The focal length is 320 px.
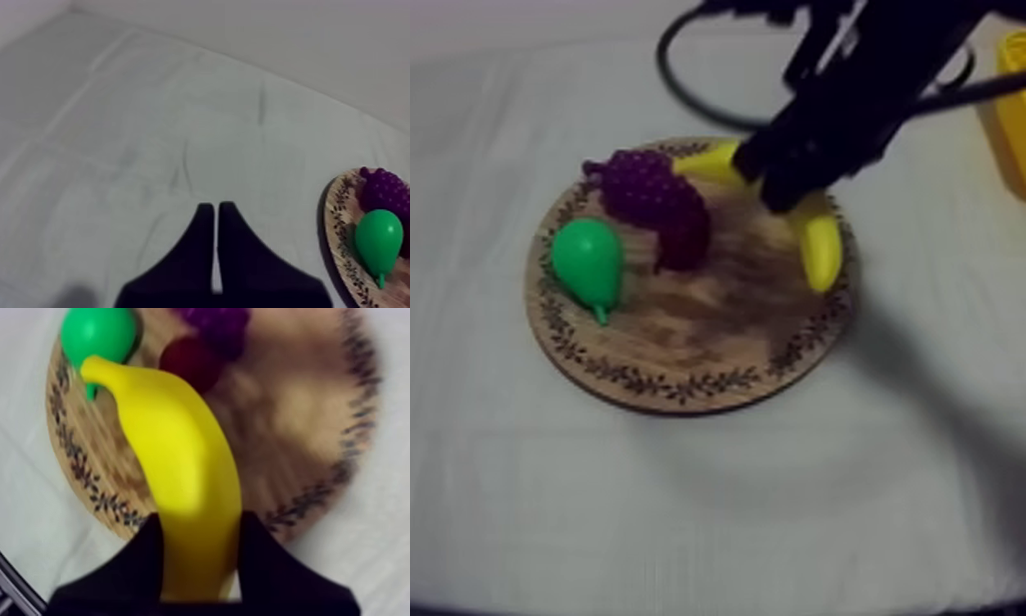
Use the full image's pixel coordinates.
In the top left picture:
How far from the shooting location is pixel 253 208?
376mm

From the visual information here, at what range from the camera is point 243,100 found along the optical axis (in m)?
0.55

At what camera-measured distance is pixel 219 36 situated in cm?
63.5

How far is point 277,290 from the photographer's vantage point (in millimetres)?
64

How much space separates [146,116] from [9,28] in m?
0.34

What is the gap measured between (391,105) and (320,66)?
7.90 inches

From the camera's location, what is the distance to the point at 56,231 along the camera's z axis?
0.29m

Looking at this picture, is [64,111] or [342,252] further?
[64,111]

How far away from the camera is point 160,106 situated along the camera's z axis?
0.47 metres

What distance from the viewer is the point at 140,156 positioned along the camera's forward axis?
15.51 inches

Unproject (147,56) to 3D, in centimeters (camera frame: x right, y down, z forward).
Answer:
(-10.8, -18.3, 57.2)

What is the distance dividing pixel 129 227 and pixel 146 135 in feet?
0.48

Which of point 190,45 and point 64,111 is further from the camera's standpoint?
point 190,45

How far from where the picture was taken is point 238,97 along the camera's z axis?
0.55 meters

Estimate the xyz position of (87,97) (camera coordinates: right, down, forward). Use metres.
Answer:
(-0.178, -0.086, 0.453)

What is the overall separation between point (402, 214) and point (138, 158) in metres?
0.36

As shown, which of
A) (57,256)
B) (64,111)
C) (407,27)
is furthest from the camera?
(407,27)
